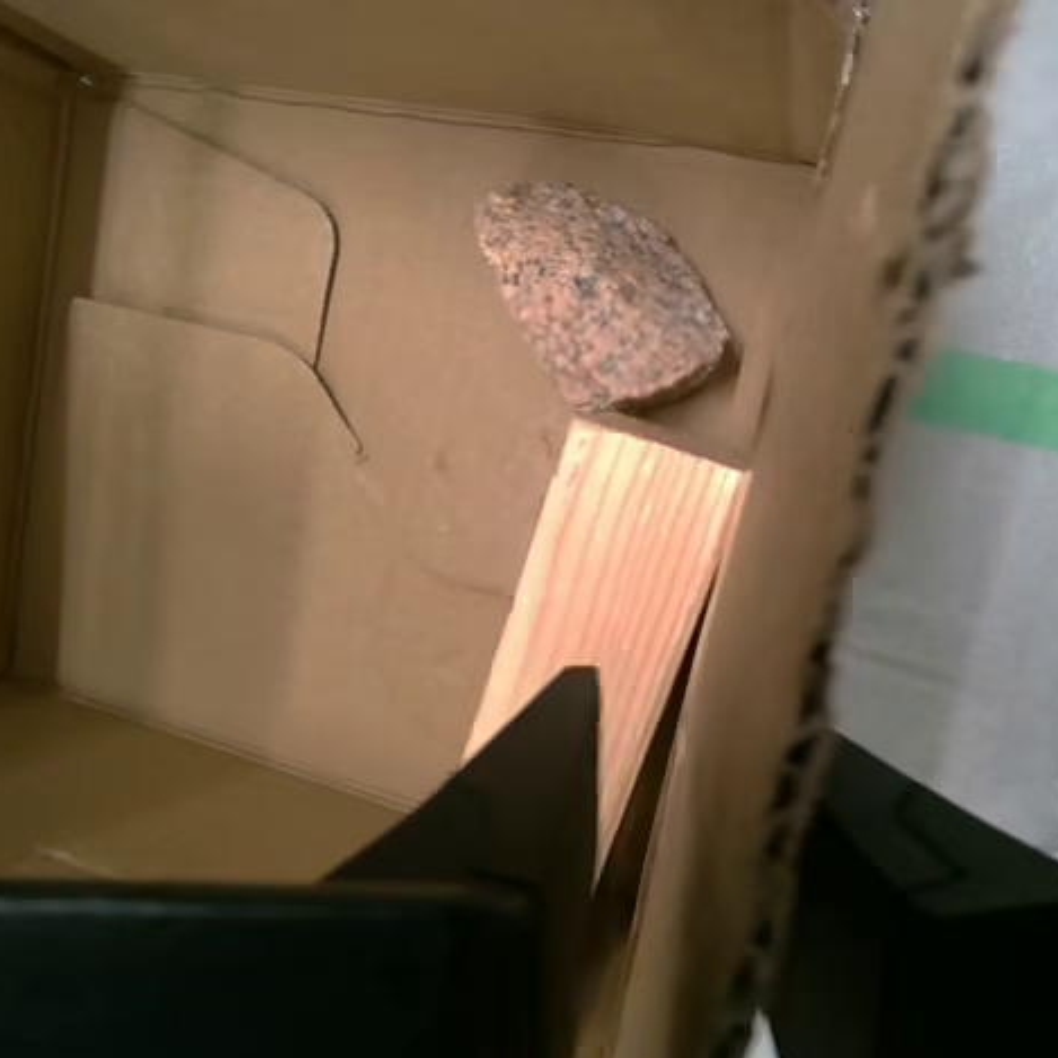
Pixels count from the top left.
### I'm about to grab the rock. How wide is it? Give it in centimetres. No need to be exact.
Approximately 4 cm

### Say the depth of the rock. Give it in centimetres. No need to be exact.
Approximately 21 cm

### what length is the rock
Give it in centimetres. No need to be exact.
Approximately 6 cm

